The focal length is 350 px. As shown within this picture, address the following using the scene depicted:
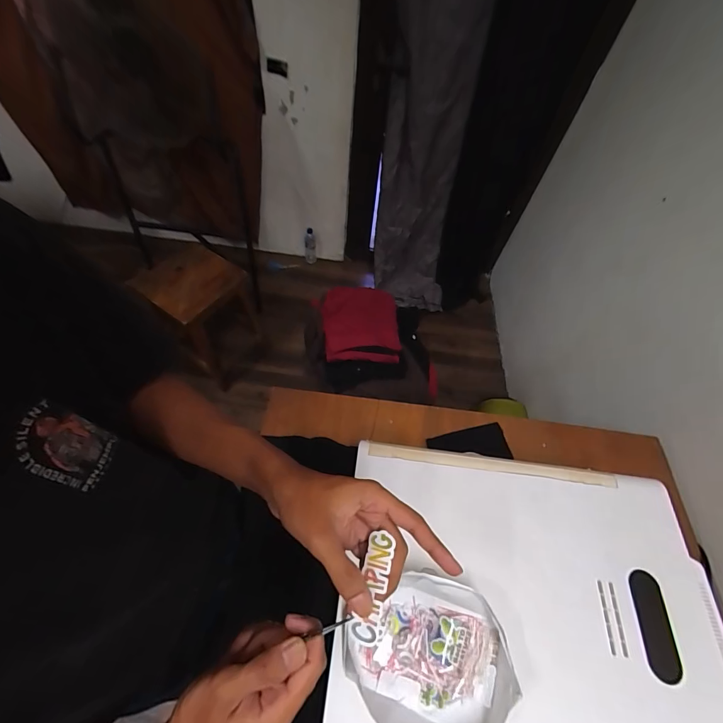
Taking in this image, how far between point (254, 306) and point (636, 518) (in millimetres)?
1636

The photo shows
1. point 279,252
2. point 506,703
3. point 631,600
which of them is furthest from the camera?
point 279,252

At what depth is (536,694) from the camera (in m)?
0.435

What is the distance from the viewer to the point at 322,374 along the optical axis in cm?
113.8

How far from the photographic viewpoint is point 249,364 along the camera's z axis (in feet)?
5.835

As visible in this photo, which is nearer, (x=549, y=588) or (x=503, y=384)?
(x=549, y=588)

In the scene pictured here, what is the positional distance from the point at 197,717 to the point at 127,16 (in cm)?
155.7

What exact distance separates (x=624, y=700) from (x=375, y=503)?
0.441m

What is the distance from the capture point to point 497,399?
1563mm

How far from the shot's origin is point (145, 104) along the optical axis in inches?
44.08

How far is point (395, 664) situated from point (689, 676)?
0.372 meters

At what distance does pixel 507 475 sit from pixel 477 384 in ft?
4.453

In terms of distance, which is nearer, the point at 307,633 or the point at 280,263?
the point at 307,633

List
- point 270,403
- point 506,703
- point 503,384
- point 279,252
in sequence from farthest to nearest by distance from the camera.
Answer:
point 279,252, point 503,384, point 270,403, point 506,703

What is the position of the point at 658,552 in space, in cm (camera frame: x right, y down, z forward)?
(43.5, 28.0, 51.9)

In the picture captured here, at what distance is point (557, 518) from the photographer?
54.4cm

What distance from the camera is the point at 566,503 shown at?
1.814ft

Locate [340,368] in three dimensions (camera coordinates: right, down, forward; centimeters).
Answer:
(-6.6, 2.3, 108.3)

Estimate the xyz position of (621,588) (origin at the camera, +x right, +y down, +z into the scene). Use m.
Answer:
(0.364, 0.319, 0.495)

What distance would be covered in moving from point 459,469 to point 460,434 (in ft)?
0.735

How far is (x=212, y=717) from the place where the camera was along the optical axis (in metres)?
0.249

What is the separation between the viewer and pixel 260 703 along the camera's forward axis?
0.258 meters

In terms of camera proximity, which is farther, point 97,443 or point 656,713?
point 656,713
